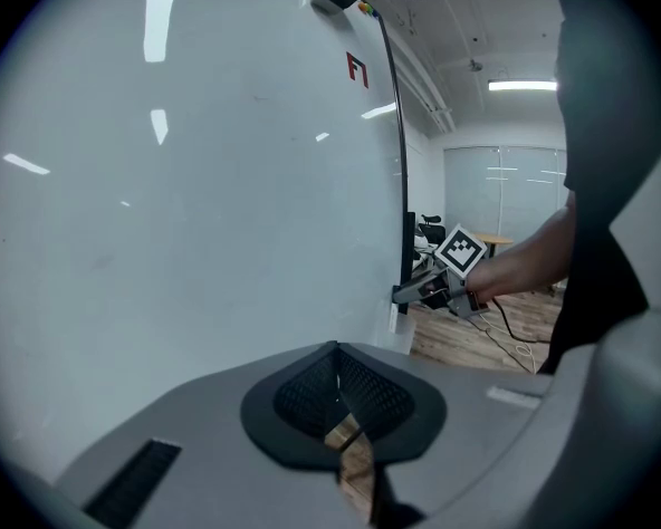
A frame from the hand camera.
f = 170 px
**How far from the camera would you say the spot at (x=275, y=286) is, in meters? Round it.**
0.16 meters

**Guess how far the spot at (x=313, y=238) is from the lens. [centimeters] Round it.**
18 centimeters

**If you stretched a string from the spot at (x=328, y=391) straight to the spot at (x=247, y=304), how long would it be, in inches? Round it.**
4 inches

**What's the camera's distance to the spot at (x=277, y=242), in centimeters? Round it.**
15 centimeters

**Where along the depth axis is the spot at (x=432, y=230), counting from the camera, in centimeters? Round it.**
240 centimeters

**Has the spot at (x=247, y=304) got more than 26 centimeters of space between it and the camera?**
no

